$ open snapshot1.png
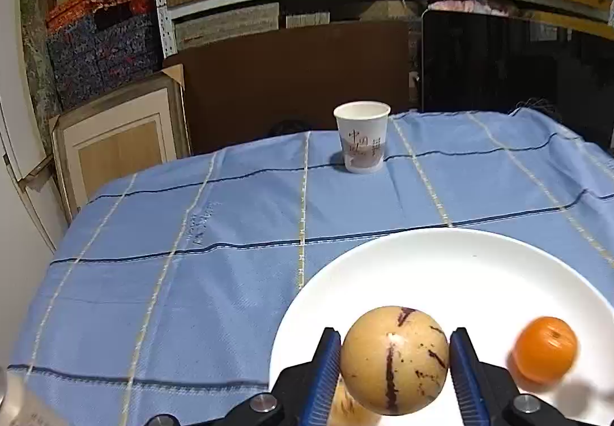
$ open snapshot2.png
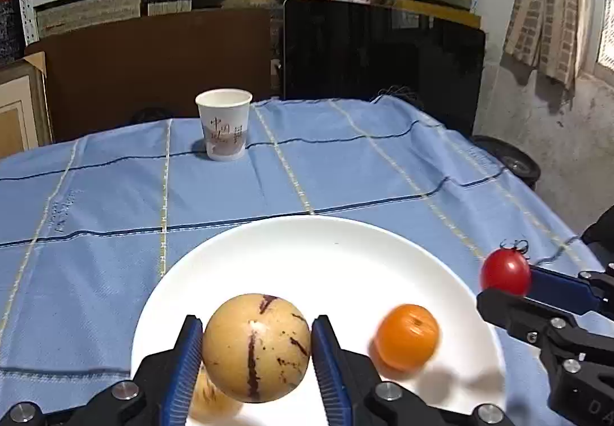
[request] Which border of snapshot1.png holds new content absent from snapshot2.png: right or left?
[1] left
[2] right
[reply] 1
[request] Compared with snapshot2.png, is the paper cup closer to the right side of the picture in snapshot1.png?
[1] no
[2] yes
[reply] 2
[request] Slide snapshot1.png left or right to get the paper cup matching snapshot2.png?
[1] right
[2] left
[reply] 2
